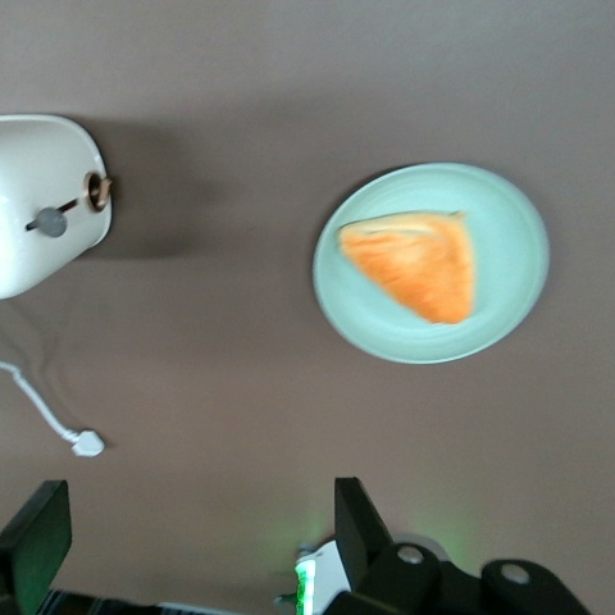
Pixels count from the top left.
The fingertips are 36 cm off the work surface.
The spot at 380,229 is 2 cm above the work surface.
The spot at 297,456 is 0 cm above the work surface.
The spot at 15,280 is 15 cm above the work surface.
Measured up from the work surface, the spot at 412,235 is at 3 cm.
